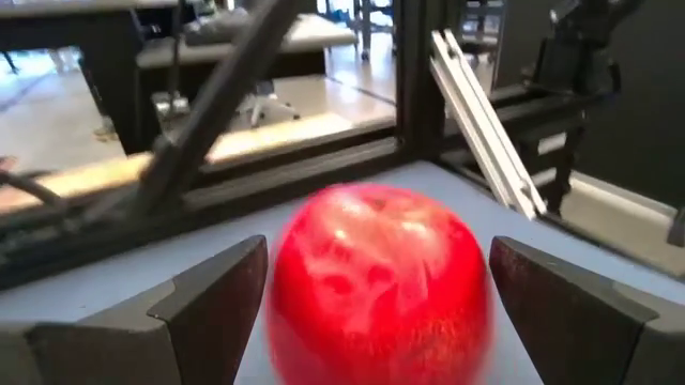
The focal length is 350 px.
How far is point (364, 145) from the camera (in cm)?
31.7
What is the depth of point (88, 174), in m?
0.334
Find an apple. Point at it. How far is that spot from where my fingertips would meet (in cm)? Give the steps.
Where the fingertips would meet: pixel (377, 256), depth ≈ 11.0 cm
Apple: pixel (380, 282), depth ≈ 8.9 cm
Ahead = object depth − fingertip depth = 8.9 − 11.0 = -2.1 cm
Right of the fingertips ≈ -0.1 cm
Down from the fingertips ≈ 0.3 cm
Straight-line distance = √(ahead² + right² + down²) = √((-2.1)² + (-0.1)² + 0.3²) = 2.1 cm
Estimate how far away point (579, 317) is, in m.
0.070
